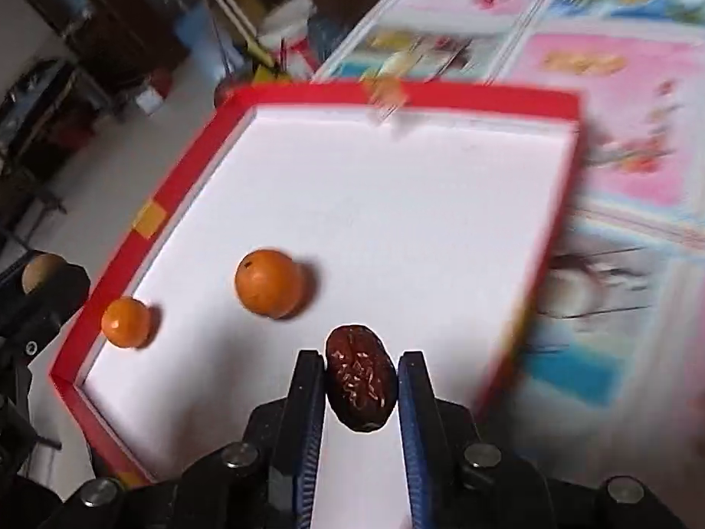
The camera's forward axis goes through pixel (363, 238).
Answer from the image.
What translation vector, in inches, points from the camera to the date? Axes: x right, y down, z forward. (0.0, 1.3, 4.4)
